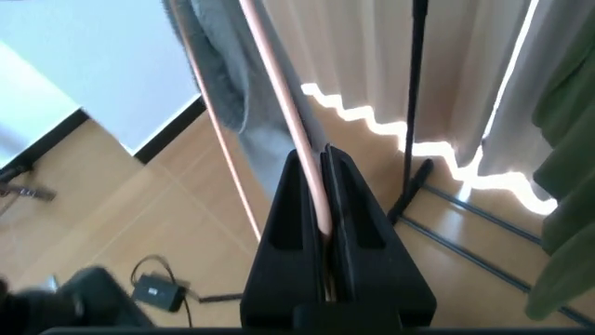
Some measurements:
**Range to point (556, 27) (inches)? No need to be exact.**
Approximately 25 inches.

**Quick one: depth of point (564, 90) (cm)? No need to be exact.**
Approximately 61 centimeters.

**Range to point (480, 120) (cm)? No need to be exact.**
Approximately 93 centimeters.

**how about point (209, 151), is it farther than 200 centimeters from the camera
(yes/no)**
No.

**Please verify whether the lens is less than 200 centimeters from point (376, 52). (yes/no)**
Yes.

